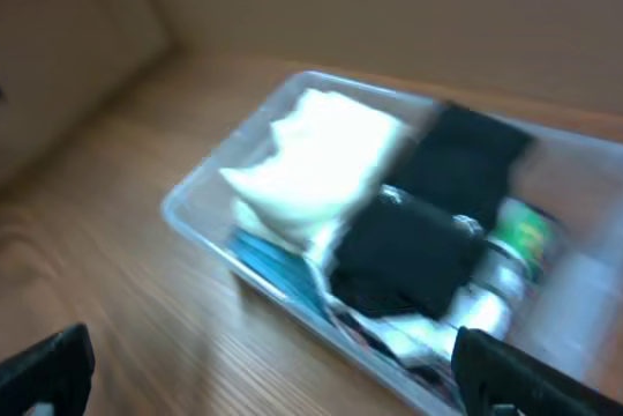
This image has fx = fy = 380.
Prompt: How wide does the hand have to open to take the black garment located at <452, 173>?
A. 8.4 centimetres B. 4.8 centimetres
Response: A

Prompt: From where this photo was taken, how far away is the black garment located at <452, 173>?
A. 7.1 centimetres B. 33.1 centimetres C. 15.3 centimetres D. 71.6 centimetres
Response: B

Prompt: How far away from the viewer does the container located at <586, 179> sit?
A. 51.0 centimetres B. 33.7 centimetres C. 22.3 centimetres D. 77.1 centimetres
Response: B

